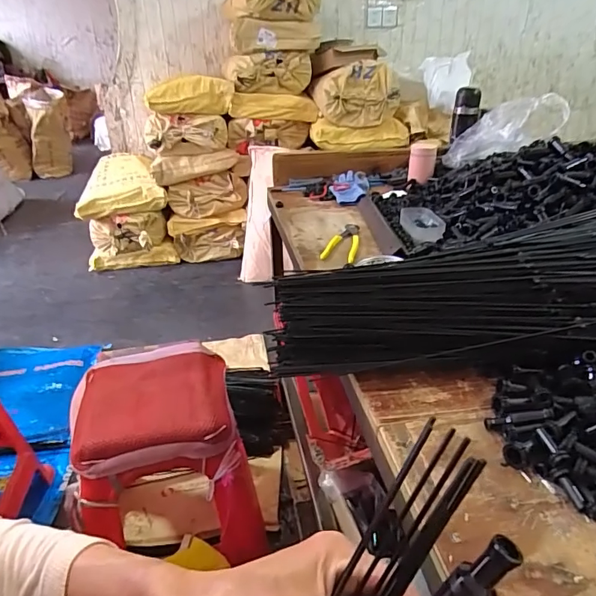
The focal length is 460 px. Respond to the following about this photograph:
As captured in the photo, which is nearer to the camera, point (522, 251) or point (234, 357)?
point (522, 251)

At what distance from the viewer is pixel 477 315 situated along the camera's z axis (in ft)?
1.768

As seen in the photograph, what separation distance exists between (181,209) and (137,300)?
508 mm

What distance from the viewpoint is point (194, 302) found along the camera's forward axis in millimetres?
2047

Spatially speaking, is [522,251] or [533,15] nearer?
[522,251]

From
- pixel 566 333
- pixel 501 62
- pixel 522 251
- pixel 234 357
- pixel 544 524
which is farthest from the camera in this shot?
pixel 501 62

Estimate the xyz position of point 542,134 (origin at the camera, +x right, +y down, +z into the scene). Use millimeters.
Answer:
(527, -351, 997)

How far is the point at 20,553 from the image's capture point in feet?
1.050

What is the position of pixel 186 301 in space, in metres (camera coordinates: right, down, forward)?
(-0.497, 0.017, 2.066)

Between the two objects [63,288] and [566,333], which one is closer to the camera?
[566,333]

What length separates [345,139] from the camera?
209.7 cm

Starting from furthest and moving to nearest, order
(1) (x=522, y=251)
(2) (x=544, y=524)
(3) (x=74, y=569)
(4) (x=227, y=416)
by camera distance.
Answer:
(4) (x=227, y=416), (1) (x=522, y=251), (2) (x=544, y=524), (3) (x=74, y=569)

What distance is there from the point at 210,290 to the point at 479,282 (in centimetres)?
168.7

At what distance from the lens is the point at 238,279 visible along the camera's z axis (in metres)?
2.212

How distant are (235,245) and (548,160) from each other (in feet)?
5.503

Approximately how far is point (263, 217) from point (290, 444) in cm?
112.1

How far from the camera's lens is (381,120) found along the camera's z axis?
2068 millimetres

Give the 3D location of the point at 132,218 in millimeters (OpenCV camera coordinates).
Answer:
(-794, -379, 2223)

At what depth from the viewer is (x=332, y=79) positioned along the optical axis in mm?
2014

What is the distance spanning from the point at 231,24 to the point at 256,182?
0.747m

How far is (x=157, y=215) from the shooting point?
225.2 cm

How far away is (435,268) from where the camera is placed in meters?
0.584

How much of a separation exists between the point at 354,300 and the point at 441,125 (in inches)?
70.48
